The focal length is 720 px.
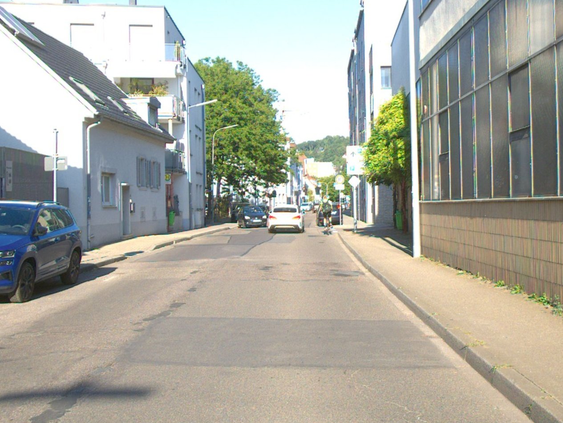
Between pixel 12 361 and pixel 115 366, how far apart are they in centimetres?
145

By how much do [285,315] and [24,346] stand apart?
347cm

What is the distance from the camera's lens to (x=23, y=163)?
69.2 ft

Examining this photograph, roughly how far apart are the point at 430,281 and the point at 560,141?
4587 millimetres

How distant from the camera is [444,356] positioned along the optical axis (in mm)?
7595

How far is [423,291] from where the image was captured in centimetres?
1185

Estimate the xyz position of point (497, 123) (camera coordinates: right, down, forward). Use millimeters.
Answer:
(3660, -1414, 12030)

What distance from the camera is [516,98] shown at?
436 inches

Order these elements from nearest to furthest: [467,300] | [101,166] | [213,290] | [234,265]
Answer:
[467,300] → [213,290] → [234,265] → [101,166]

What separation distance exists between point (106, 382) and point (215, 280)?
8.37 m

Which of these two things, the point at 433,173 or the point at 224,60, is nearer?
the point at 433,173

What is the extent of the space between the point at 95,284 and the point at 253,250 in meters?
9.14

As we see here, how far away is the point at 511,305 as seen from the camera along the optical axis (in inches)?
381

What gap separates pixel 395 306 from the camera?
36.5 feet

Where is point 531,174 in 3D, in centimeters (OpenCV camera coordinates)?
(374, -52, 1063)

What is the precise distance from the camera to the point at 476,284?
12.2 metres

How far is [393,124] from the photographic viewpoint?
1178 inches

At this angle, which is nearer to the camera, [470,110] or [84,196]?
[470,110]

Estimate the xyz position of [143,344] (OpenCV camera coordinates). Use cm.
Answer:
(-156, 144, 823)

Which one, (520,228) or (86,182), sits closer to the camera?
(520,228)

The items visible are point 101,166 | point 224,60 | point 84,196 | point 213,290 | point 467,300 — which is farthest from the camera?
point 224,60

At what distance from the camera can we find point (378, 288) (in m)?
13.5

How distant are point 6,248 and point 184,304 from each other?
319 centimetres
